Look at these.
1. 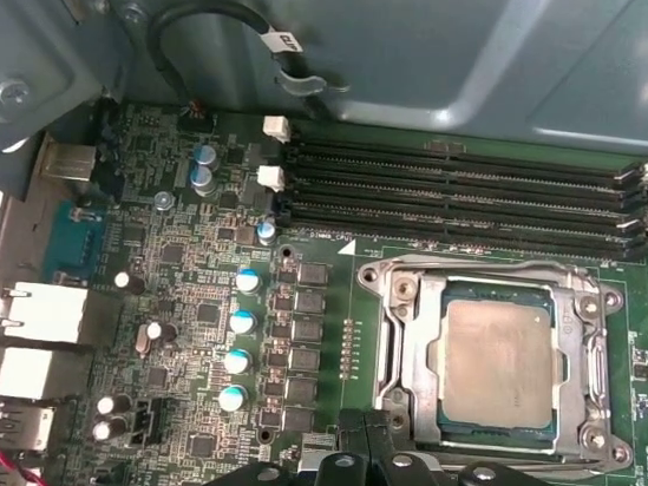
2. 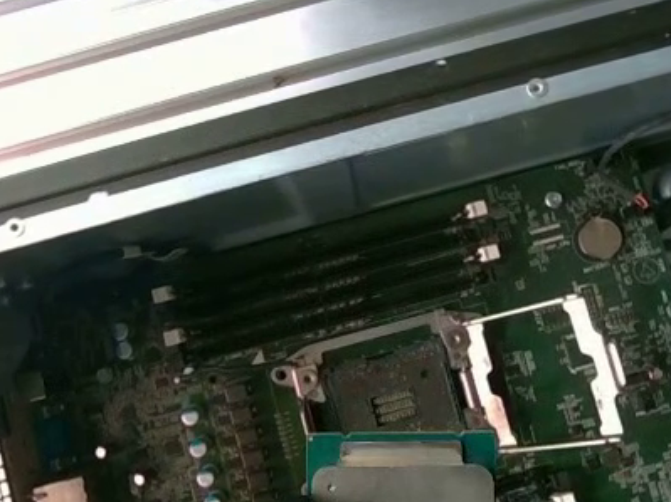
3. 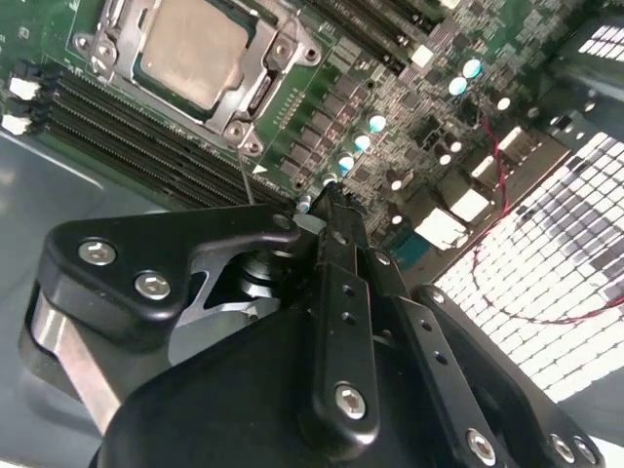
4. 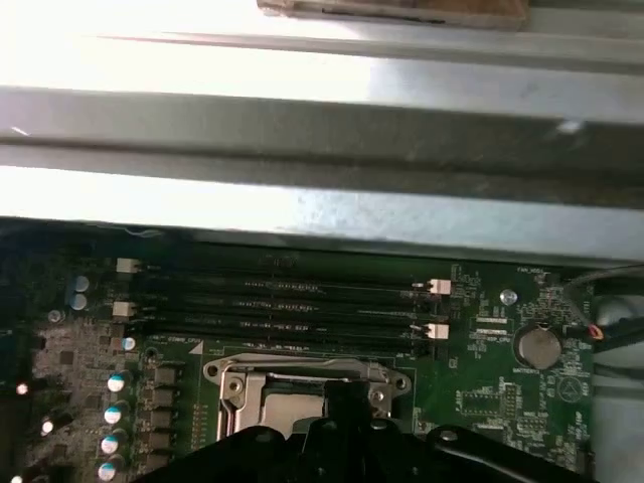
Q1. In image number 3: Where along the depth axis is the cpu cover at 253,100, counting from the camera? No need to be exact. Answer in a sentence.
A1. The depth of the cpu cover at 253,100 is 191 millimetres.

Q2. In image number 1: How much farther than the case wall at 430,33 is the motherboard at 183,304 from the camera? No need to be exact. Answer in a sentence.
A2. With the case wall at 430,33 set to zero depth, the motherboard at 183,304 sits at 26 millimetres.

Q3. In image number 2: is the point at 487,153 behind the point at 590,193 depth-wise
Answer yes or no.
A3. no

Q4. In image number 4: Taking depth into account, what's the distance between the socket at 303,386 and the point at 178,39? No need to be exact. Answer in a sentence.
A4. The socket at 303,386 and the point at 178,39 are 212 millimetres apart.

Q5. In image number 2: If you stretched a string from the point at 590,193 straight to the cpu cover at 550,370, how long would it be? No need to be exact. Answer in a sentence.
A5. In the real scene, the point at 590,193 and the cpu cover at 550,370 are separated by 86 millimetres, point to point.

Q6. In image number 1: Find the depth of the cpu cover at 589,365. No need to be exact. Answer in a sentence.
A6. The estimated depth of the cpu cover at 589,365 from the camera is 166 millimetres.

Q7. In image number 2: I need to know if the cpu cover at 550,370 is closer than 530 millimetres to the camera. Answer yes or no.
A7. yes

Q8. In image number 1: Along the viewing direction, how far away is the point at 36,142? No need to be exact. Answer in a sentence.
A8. The point at 36,142 has a depth from the camera of 154 millimetres.

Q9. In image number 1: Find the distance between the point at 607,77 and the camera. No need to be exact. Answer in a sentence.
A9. The picture puts the point at 607,77 at a depth of 152 millimetres.

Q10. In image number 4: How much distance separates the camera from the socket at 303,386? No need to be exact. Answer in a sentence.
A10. From where the picture was taken, the socket at 303,386 is about 193 millimetres away.

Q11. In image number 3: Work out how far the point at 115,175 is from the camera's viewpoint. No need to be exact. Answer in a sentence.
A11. From the look of it, the point at 115,175 is 219 millimetres from the camera.

